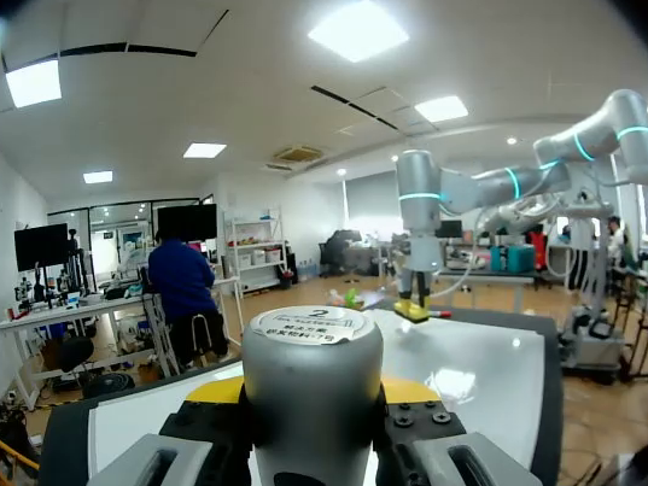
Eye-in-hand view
**Depth estimate for the spot at pixel (391, 386), please. Use cm.**
roughly 8 cm

**Depth estimate for the spot at pixel (196, 346), please. Use cm.**
roughly 153 cm

**Depth estimate for the spot at pixel (245, 212), please. Use cm.**
roughly 513 cm

**Depth estimate for the spot at pixel (139, 154), please. Use cm.**
roughly 308 cm

**Depth estimate for the spot at pixel (150, 243), please. Use cm.**
roughly 258 cm

**Depth estimate for the spot at pixel (336, 252), please. Use cm.**
roughly 597 cm

**what is distance of the spot at pixel (451, 147) to the camera
Use cm.**
roughly 402 cm

**What's the spatial distance between the spot at pixel (245, 212) and the spot at pixel (391, 386), in cm?**
roughly 535 cm

